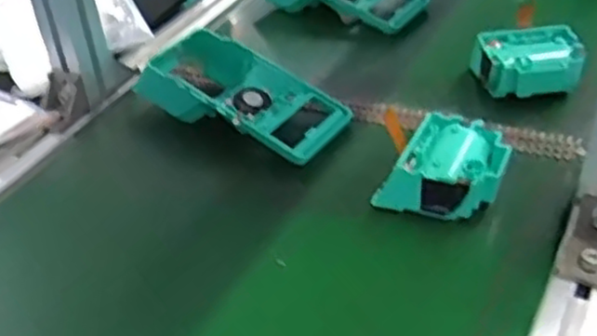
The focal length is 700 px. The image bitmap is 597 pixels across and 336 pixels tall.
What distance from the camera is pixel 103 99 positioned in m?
0.649

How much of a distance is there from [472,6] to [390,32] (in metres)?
0.127

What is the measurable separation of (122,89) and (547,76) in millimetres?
372

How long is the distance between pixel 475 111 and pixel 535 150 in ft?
0.225

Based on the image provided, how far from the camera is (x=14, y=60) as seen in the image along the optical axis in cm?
63.9

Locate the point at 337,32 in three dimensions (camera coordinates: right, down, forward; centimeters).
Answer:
(3.7, -14.3, 75.8)

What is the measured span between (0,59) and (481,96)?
1.469 ft

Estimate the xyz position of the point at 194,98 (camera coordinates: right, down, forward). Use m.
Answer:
(-0.089, -0.059, 0.586)

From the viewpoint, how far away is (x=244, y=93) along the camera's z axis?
2.010 ft

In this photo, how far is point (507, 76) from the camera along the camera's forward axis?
1.948ft

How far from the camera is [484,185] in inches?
19.02

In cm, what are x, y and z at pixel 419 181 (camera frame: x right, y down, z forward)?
(8.0, 1.0, 48.7)

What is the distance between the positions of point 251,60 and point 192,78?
88mm

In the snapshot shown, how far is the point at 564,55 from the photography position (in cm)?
60.0

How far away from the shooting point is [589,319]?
0.423 metres

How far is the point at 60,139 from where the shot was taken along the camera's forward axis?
61.3cm

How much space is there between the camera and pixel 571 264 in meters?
0.451
